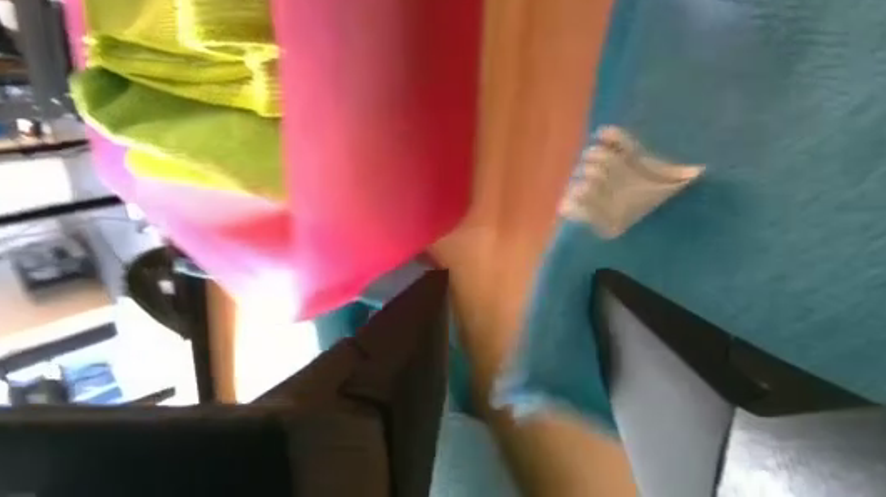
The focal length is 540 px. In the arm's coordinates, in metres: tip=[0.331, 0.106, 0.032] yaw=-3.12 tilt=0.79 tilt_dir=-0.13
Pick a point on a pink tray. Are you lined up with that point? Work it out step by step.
Pink tray: at (377, 114)
Going straight down, the gripper lands at: (609, 259)
Gap right in the picture: about -0.049 m
Gap up in the picture: about 0.034 m
Picture right, in the arm's axes = (cos(yaw), sin(yaw)) = (cos(-3.12), sin(-3.12)) = (-1.000, -0.022)
Picture up, in the arm's axes = (-sin(yaw), cos(yaw)) = (0.022, -1.000)
Move = gap right * picture right + gap up * picture up = -0.049 * (-1.000, -0.022) + 0.034 * (0.022, -1.000) = (0.050, -0.033) m
New position = tip + move = (0.331, 0.106) + (0.050, -0.033) = (0.381, 0.073) m
Distance to move = sqrt(0.050^2 + (-0.033)^2) = 0.060 m
Lined up (within 0.02 m)? 0.060 >= 0.02, so no
